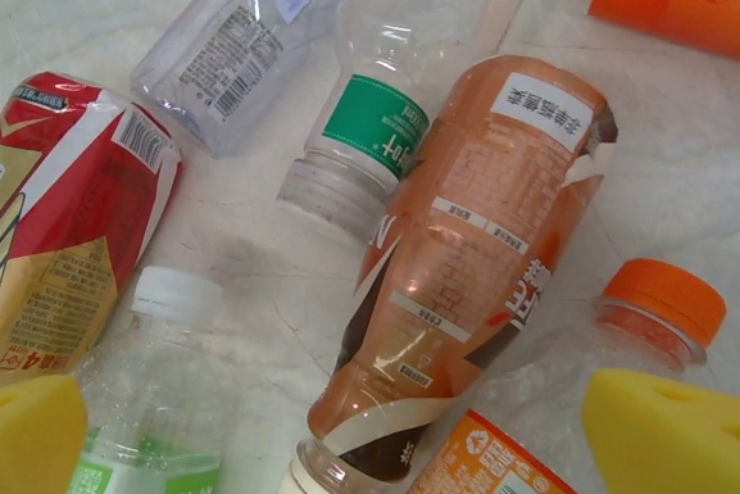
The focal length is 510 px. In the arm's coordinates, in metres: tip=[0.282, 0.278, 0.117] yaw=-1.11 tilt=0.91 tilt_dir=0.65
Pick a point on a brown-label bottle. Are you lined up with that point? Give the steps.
Brown-label bottle: pixel (471, 271)
Spot straight below the gripper: (385, 412)
Error right in the image ≈ 0.029 m
Error up in the image ≈ 0.036 m
Image right, in the arm's axes = (cos(yaw), sin(yaw)) = (cos(-1.11), sin(-1.11)) = (0.445, -0.896)
Image up, in the arm's axes = (-sin(yaw), cos(yaw)) = (0.896, 0.445)
Move = error right * image right + error up * image up = 0.029 * (0.445, -0.896) + 0.036 * (0.896, 0.445) = (0.045, -0.010) m
Goal = tip + move = (0.282, 0.278) + (0.045, -0.010) = (0.327, 0.268) m
Length of the move = sqrt(0.045^2 + (-0.010)^2) = 0.046 m
Lined up (within 0.02 m)? 0.046 >= 0.02, so no
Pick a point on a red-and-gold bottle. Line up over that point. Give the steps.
Red-and-gold bottle: pixel (35, 232)
Spot straight below the gripper: (385, 412)
Error right in the image ≈ -0.123 m
Error up in the image ≈ 0.063 m
Image right, in the arm's axes = (cos(yaw), sin(yaw)) = (cos(-1.11), sin(-1.11)) = (0.445, -0.896)
Image up, in the arm's axes = (-sin(yaw), cos(yaw)) = (0.896, 0.445)
Move = error right * image right + error up * image up = -0.123 * (0.445, -0.896) + 0.063 * (0.896, 0.445) = (0.002, 0.138) m
Goal = tip + move = (0.282, 0.278) + (0.002, 0.138) = (0.284, 0.416) m
Length of the move = sqrt(0.002^2 + 0.138^2) = 0.138 m
Lined up to begin with (within 0.02 m)? 0.138 >= 0.02, so no
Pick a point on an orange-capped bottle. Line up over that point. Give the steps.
Orange-capped bottle: pixel (644, 316)
Spot straight below the gripper: (385, 412)
Error right in the image ≈ 0.076 m
Error up in the image ≈ 0.023 m
Image right, in the arm's axes = (cos(yaw), sin(yaw)) = (cos(-1.11), sin(-1.11)) = (0.445, -0.896)
Image up, in the arm's axes = (-sin(yaw), cos(yaw)) = (0.896, 0.445)
Move = error right * image right + error up * image up = 0.076 * (0.445, -0.896) + 0.023 * (0.896, 0.445) = (0.054, -0.058) m
Goal = tip + move = (0.282, 0.278) + (0.054, -0.058) = (0.336, 0.220) m
Length of the move = sqrt(0.054^2 + (-0.058)^2) = 0.079 m
Lined up to begin with (within 0.02 m)? 0.079 >= 0.02, so no
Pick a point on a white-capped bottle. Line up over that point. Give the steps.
White-capped bottle: pixel (162, 411)
Spot straight below the gripper: (385, 412)
Error right in the image ≈ -0.081 m
Error up in the image ≈ 0.002 m
Image right, in the arm's axes = (cos(yaw), sin(yaw)) = (cos(-1.11), sin(-1.11)) = (0.445, -0.896)
Image up, in the arm's axes = (-sin(yaw), cos(yaw)) = (0.896, 0.445)
Move = error right * image right + error up * image up = -0.081 * (0.445, -0.896) + 0.002 * (0.896, 0.445) = (-0.034, 0.073) m
Goal = tip + move = (0.282, 0.278) + (-0.034, 0.073) = (0.248, 0.351) m
Length of the move = sqrt((-0.034)^2 + 0.073^2) = 0.081 m
Lined up to begin with (within 0.02 m)? 0.081 >= 0.02, so no
